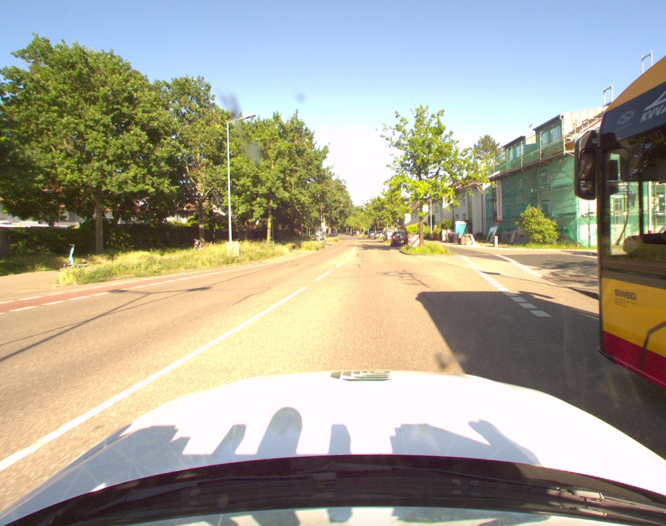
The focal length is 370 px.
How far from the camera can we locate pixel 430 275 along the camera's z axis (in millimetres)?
12358

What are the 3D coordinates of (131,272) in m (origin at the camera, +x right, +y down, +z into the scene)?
(-8.68, 0.35, 16.65)

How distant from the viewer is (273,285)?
446 inches

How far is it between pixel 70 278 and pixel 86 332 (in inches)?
406

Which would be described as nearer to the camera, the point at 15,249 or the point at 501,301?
the point at 501,301

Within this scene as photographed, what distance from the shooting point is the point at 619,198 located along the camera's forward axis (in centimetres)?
334

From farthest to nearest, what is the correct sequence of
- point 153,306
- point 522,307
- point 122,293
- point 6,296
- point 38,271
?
point 38,271
point 6,296
point 122,293
point 153,306
point 522,307

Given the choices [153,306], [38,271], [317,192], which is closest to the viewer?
[153,306]

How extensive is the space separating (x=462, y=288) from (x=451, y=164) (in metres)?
17.2

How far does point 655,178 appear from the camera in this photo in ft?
9.58

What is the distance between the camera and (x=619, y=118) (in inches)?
126

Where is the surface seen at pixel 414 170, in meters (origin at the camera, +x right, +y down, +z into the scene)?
(5.75, -6.42, 25.07)

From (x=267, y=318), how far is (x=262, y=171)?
21.2 meters

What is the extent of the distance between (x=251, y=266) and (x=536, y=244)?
2225 centimetres

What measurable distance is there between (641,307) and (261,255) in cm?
2213

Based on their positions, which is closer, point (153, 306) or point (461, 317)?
point (461, 317)

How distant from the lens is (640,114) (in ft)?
9.58

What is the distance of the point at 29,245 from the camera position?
72.2 ft

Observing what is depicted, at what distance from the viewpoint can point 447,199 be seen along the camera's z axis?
24.1 metres

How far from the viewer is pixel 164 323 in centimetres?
693

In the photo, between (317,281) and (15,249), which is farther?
(15,249)

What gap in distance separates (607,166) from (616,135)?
351 millimetres

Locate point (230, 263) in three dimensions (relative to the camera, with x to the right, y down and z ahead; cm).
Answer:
(-556, -2, 2080)
